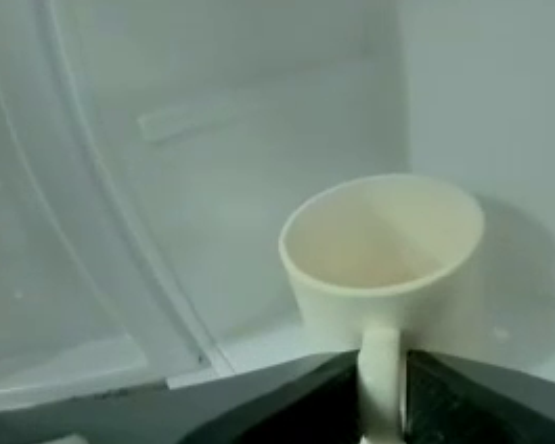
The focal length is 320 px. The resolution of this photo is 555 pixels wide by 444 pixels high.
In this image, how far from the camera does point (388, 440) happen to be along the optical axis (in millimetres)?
91

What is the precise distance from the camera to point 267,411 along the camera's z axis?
6.9cm

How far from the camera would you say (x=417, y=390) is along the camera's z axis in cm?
8.5

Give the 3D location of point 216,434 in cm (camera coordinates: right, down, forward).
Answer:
(-1.5, 4.3, 6.3)

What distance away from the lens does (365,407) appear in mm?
93

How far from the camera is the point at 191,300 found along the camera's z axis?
441 mm

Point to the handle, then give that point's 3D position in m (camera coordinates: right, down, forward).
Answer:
[384,375], at (0.031, 0.050, 0.092)

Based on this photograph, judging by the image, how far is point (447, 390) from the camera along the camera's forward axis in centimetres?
6.8

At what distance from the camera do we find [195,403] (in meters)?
0.07

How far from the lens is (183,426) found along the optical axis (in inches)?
2.59
